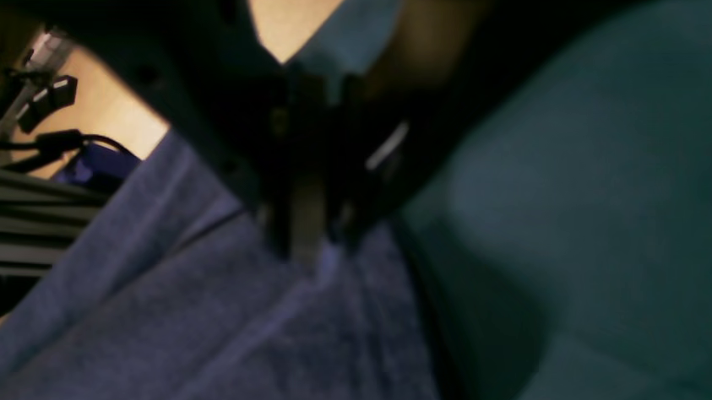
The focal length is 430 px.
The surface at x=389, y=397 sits 15 cm from the camera.
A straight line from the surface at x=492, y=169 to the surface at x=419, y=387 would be 8 cm long.
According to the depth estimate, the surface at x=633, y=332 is 14 cm from the camera.
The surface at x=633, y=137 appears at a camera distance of 14 cm.
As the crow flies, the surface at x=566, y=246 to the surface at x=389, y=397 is 7 cm.
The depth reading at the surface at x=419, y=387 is 15 cm.
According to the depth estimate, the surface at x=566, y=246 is 15 cm from the camera.
